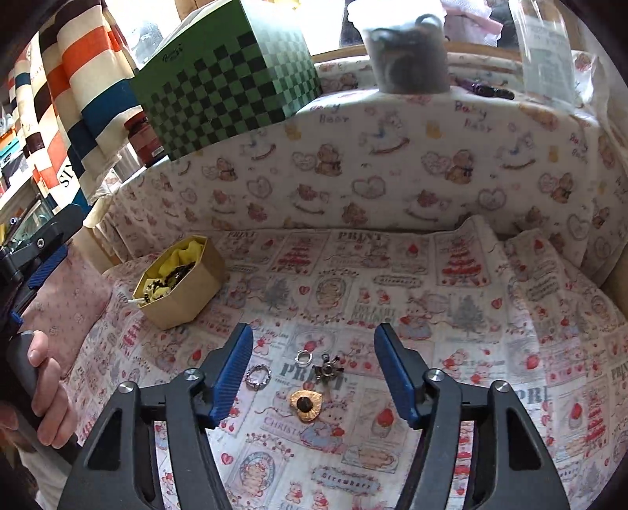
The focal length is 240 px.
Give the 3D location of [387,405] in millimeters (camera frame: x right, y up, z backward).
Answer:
(49, -94, -136)

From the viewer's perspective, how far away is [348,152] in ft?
0.704

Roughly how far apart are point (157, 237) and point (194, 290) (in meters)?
0.318

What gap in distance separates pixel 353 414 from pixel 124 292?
1.332ft

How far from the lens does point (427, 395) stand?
0.221 ft

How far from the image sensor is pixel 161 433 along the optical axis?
0.469 ft

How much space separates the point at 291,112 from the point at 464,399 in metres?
0.239

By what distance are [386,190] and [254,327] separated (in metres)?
0.188

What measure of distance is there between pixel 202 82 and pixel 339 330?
0.259 meters

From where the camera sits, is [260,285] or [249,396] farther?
[260,285]

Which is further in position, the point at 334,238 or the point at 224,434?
the point at 334,238

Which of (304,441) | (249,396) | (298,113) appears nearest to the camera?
(304,441)

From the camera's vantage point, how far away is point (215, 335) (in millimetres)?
217

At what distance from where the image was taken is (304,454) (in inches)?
4.83

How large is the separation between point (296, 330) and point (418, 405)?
147 mm

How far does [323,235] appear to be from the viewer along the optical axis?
0.949ft

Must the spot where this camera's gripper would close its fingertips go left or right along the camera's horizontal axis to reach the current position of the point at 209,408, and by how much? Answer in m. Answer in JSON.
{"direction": "left", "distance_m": 0.035}

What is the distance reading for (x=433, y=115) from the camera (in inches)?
6.26

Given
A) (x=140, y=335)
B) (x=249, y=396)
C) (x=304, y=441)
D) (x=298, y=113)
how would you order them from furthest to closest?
(x=140, y=335), (x=298, y=113), (x=249, y=396), (x=304, y=441)

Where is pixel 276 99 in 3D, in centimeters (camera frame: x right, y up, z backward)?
(-3.2, 14.1, -16.9)

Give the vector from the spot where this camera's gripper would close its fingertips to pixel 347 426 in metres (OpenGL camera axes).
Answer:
(0.020, -0.070, -0.003)

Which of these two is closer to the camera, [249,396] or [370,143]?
[249,396]

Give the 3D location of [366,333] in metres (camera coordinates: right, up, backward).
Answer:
(0.041, -0.054, -0.180)

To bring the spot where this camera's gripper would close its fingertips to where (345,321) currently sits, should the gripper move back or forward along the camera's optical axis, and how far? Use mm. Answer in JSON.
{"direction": "forward", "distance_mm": 64}

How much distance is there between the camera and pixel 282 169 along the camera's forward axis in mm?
252

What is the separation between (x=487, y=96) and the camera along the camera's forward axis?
0.137 metres

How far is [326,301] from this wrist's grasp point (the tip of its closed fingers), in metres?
0.084
